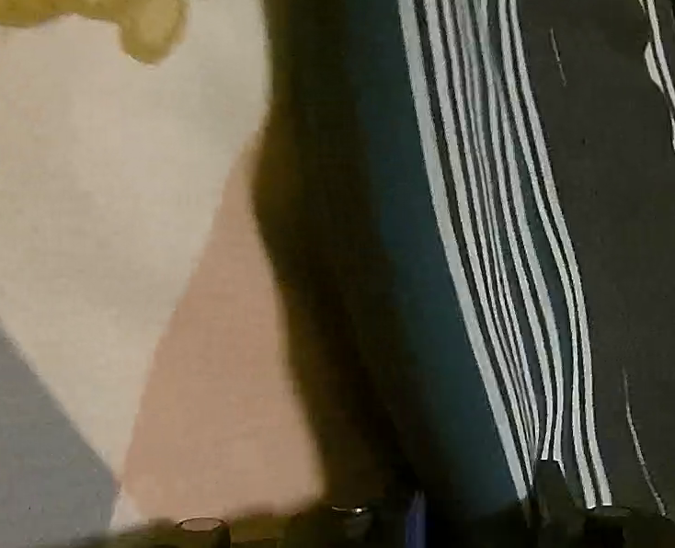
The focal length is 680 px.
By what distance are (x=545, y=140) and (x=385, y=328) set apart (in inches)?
3.46

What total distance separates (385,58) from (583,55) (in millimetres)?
102

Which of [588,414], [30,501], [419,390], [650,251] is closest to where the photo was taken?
[30,501]

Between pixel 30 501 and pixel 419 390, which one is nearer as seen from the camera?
pixel 30 501

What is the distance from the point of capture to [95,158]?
0.131 meters

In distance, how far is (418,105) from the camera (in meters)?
0.148

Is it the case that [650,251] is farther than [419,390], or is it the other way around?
[650,251]

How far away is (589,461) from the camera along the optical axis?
178 millimetres

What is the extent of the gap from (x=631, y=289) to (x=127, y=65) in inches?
6.25

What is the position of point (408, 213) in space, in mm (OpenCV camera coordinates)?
(15, -13, 143)

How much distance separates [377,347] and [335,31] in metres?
0.071

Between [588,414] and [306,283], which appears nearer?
[306,283]

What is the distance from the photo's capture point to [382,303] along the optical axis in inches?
5.54

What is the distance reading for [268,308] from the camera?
14.4cm

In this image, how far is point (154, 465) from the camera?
12.3 centimetres

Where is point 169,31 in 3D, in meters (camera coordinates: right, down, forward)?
(-0.039, -0.053, 0.144)

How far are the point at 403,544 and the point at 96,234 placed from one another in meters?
0.081

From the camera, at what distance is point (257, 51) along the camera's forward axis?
0.154 m

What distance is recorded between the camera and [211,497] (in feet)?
0.417

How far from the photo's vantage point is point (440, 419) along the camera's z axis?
4.99 inches

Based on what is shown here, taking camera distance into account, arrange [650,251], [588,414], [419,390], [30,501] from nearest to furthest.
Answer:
[30,501] → [419,390] → [588,414] → [650,251]

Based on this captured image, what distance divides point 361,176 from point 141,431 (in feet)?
0.223

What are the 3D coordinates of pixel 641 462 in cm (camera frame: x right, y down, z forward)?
(9.1, 5.7, 19.0)
